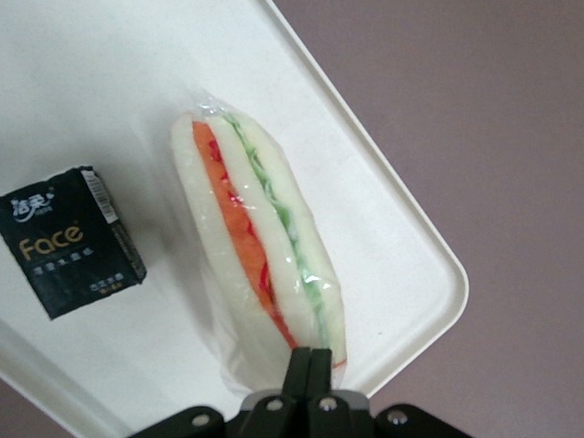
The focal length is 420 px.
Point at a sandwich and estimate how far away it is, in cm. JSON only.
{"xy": [260, 257], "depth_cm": 16.4}
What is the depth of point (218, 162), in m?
0.173
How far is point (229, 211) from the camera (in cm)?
16.7
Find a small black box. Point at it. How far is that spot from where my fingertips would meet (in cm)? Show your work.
Where the fingertips would meet: at (315, 368), depth: about 15.5 cm
Small black box: at (69, 239), depth: about 21.5 cm
Forward = object depth - fingertip depth = 21.5 - 15.5 = 6.0 cm
Right of the fingertips: about -13.1 cm
Down from the fingertips: about -4.6 cm
Total distance = sqrt(forward^2 + right^2 + down^2) = sqrt(6.0^2 + (-13.1)^2 + (-4.6)^2) = 15.1 cm
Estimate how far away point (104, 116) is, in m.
0.248
